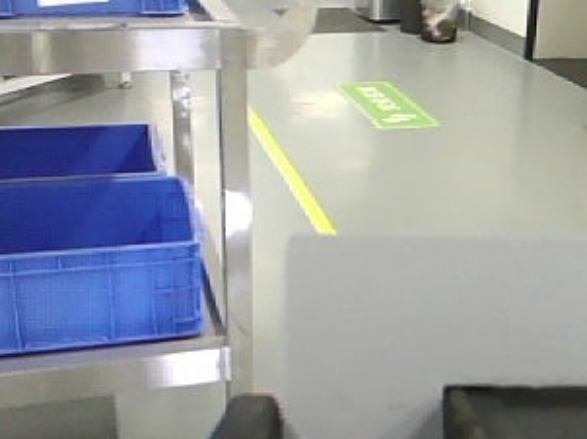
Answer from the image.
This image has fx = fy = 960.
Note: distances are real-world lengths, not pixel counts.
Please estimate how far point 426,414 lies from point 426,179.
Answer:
3.198 m
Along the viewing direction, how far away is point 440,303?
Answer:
0.134 m
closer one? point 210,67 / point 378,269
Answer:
point 378,269
